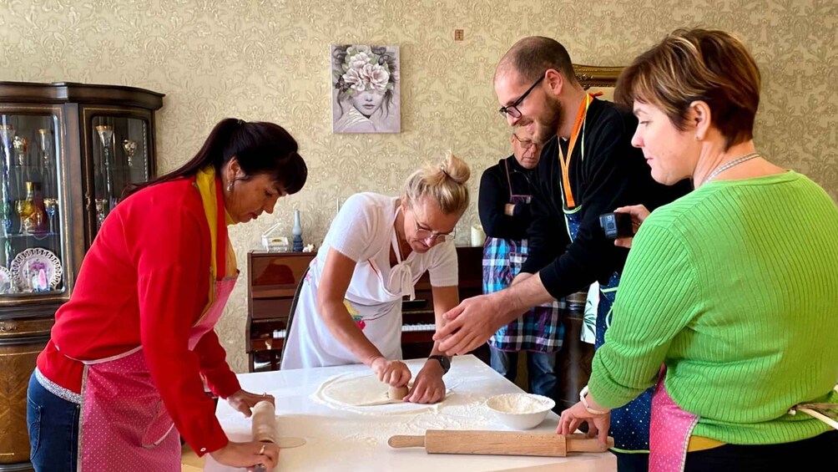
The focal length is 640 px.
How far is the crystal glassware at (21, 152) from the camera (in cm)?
320.3
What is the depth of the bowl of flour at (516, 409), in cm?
156.1
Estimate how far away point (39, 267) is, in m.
3.27
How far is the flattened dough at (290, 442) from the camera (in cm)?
139.4
